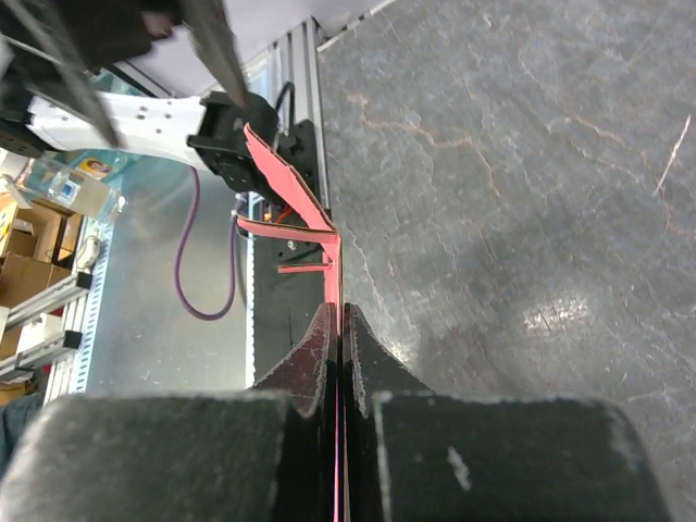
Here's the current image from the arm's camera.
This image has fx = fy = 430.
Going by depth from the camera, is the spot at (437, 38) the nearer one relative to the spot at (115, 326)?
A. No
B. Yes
B.
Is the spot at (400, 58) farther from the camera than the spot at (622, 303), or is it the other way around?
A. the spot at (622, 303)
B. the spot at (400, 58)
B.
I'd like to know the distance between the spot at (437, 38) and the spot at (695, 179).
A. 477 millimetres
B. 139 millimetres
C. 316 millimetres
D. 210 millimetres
C.
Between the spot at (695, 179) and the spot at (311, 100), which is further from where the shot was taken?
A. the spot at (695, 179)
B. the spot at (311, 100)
B.
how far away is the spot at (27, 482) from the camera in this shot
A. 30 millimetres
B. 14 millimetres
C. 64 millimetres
A.
